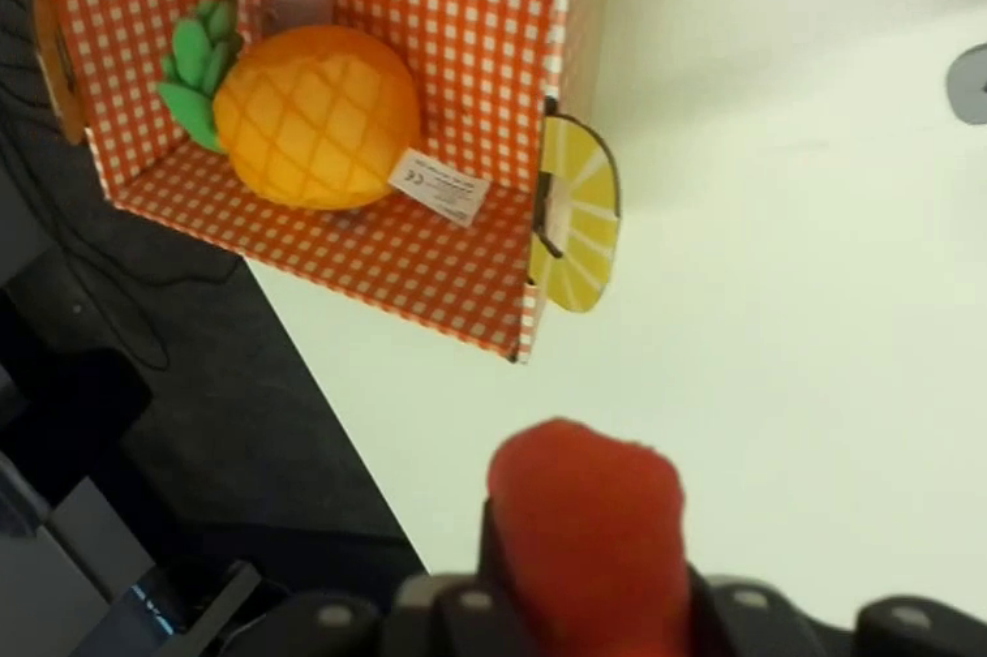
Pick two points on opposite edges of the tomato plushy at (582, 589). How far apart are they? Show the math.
Actual size: about 2.6 cm
Endpoints: (515, 595), (689, 582)
Apparent size = sqrt((689 - 515)^2 + (595 - 582)^2) = 174 px
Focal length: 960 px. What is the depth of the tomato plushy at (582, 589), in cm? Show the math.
Distance from the camera = focal length * actual size / apparent size = 960 * 2.6 / 174 = 14.3 cm
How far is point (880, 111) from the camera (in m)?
0.38
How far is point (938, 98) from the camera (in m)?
0.36
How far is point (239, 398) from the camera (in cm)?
245.1
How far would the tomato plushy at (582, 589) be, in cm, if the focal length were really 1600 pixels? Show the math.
Distance from the camera = focal length * actual size / apparent size = 1600 * 2.6 / 174 = 23.9 cm
